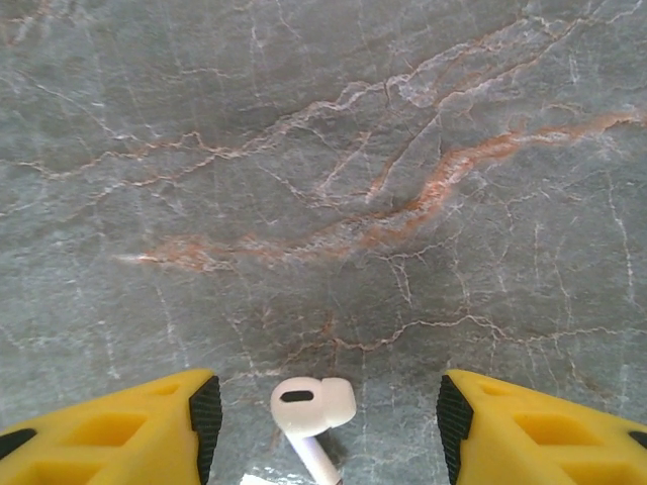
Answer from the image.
Q: Seen from the camera, which is farther off, point x=173, y=178 or point x=547, y=429?
A. point x=547, y=429
B. point x=173, y=178
A: B.
Q: Tell me how far it is between the grey stone table at x=334, y=182 and point x=173, y=178.
A. 2.5 cm
B. 5.0 cm
A: B.
Q: I need the actual distance from point x=547, y=429 to point x=624, y=287, not the on-screen one.
A. 2.6 cm
B. 5.3 cm
C. 0.6 cm
D. 1.2 cm
A: B.
Q: Depth of the grey stone table at x=334, y=182 from the viewer?
A. 23.5 cm
B. 49.0 cm
C. 11.3 cm
A: C.
Q: What's the camera's distance to point x=174, y=361?
A. 12.1 cm
B. 5.6 cm
A: A.
